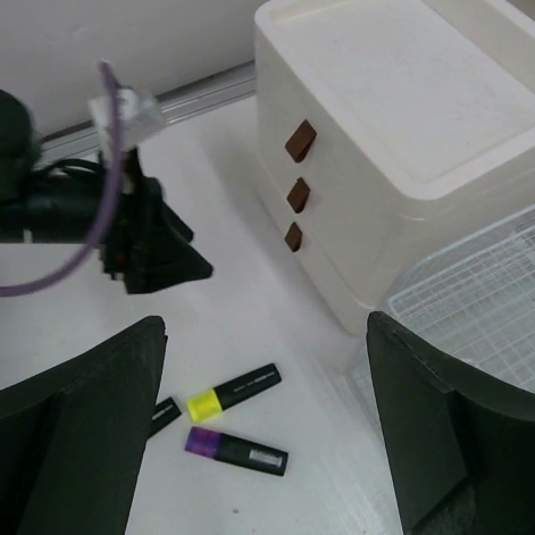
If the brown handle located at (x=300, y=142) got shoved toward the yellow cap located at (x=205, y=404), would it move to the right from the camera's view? no
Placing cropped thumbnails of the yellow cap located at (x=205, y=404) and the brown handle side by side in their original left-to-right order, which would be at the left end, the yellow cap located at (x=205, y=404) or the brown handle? the yellow cap
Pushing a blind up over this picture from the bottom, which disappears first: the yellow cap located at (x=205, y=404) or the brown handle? the yellow cap
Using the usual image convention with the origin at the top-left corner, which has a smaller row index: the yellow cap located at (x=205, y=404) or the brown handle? the brown handle
